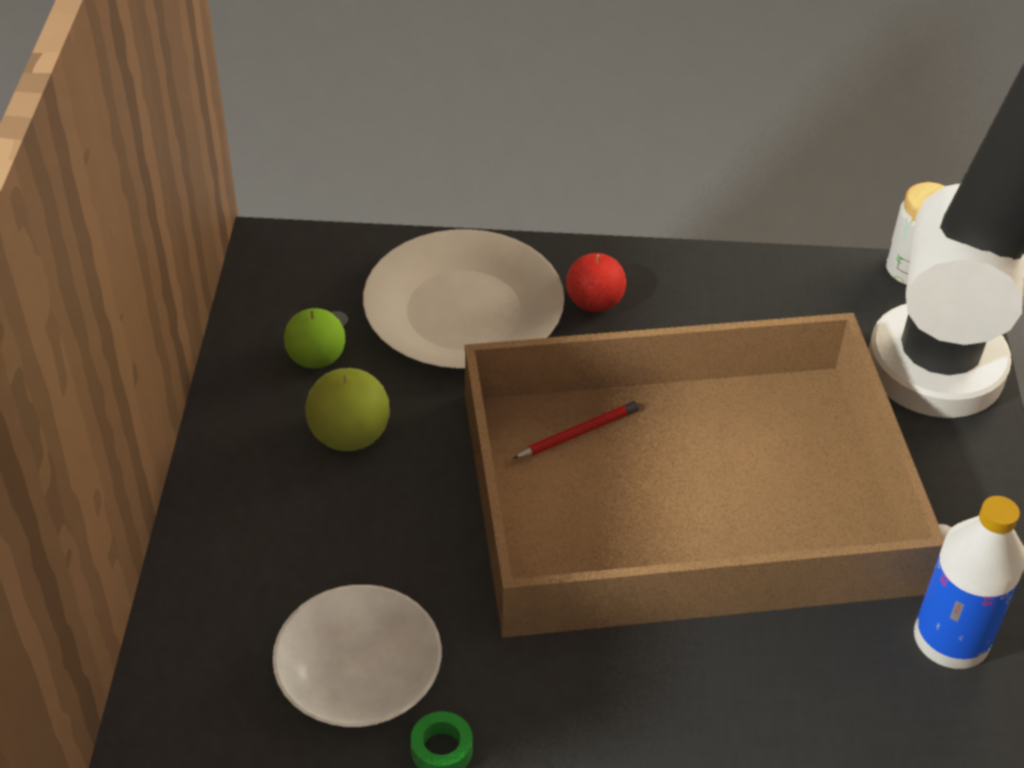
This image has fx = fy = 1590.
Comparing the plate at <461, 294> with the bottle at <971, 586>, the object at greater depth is the plate.
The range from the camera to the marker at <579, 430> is 1.6 m.
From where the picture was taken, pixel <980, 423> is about 1.6 m away.
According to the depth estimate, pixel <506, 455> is 1.6 m from the camera.
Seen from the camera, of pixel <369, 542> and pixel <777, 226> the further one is pixel <777, 226>.
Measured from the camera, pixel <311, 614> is 1.4 m away.
